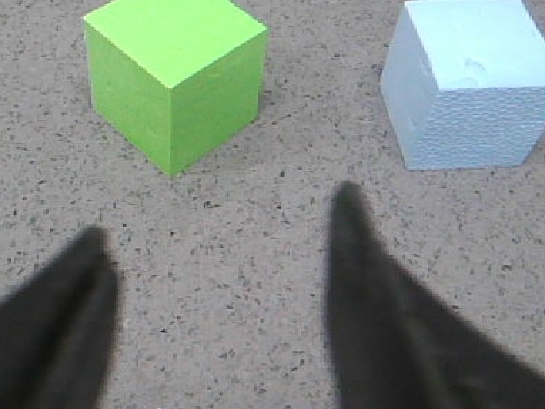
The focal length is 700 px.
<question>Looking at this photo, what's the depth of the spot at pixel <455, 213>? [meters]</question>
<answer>The camera is 0.340 meters from the spot at pixel <455, 213>.</answer>
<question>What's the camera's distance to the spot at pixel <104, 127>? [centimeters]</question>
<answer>About 34.5 centimeters from the camera.</answer>
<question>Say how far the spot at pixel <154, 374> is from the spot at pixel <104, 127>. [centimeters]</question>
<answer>About 12.9 centimeters apart.</answer>
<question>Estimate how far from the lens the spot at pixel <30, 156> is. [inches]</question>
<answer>I'd estimate 13.0 inches.</answer>
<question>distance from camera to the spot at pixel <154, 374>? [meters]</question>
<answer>About 0.278 meters from the camera.</answer>
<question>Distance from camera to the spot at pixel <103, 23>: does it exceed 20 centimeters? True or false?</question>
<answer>true</answer>
